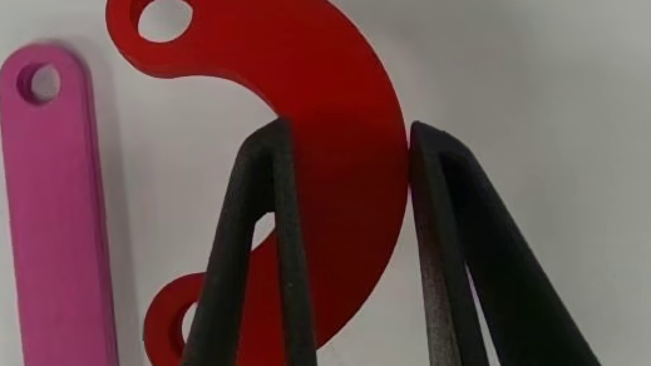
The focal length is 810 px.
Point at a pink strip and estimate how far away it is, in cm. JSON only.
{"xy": [50, 135], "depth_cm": 17.0}
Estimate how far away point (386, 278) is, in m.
0.17
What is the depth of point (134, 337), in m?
0.17
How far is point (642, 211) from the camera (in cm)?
17.1
